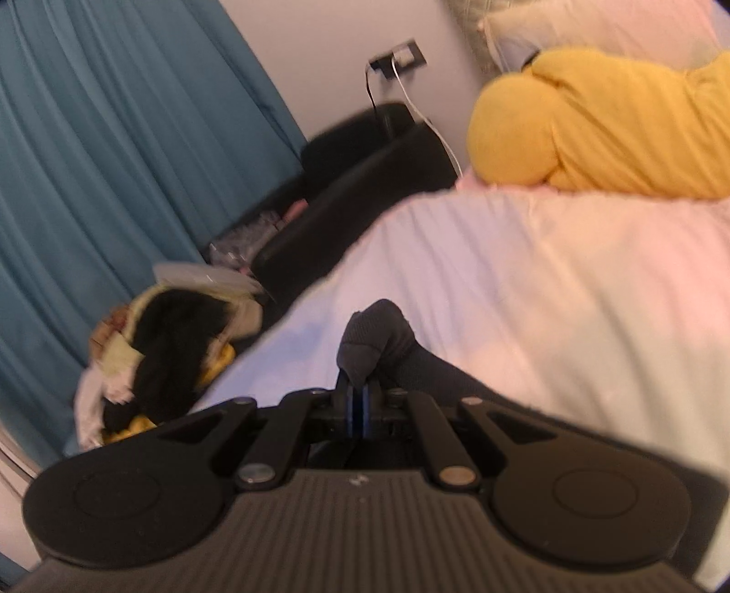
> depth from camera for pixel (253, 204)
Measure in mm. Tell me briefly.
In this image, the depth of pixel (253, 204) is roughly 1374 mm.
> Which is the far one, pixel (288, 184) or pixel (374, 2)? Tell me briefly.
Of pixel (288, 184) and pixel (374, 2), the camera is farther from pixel (288, 184).
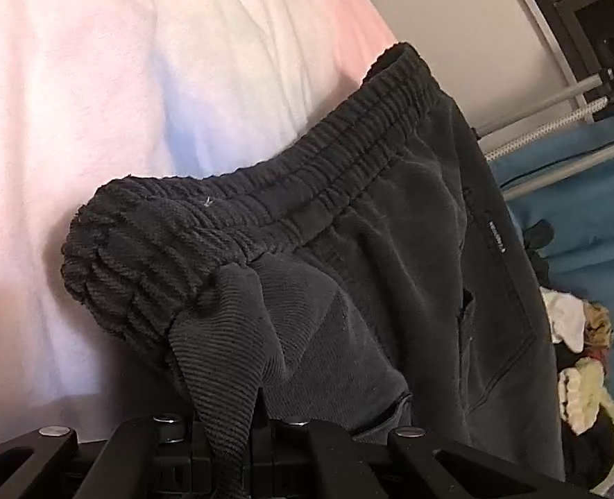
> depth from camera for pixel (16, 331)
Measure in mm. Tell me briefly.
In this image, the depth of pixel (16, 331) is roughly 134 mm.
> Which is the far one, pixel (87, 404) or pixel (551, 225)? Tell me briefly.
Of pixel (87, 404) and pixel (551, 225), the camera is farther from pixel (551, 225).
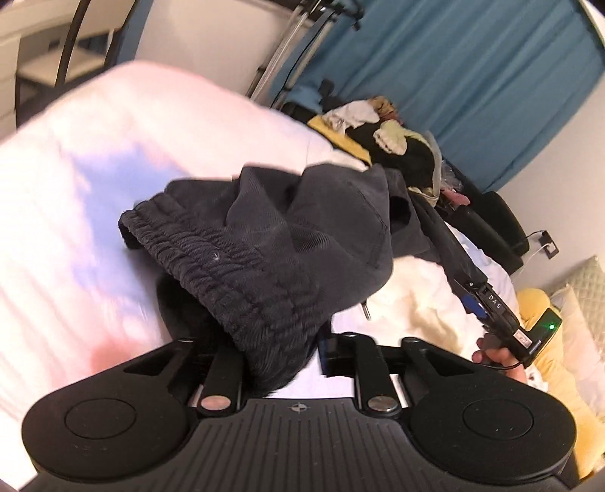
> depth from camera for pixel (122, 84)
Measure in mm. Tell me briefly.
In this image, the depth of pixel (122, 84) is roughly 444 mm.
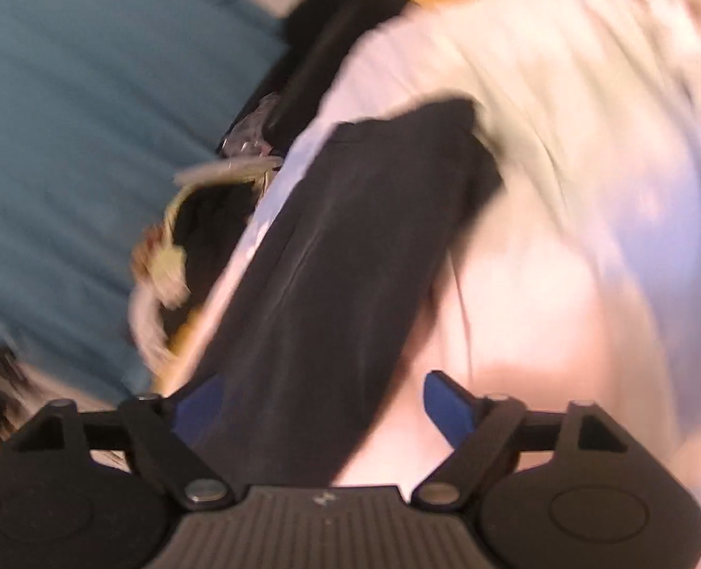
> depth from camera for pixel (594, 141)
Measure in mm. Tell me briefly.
In this image, the depth of pixel (594, 141) is roughly 216 mm.
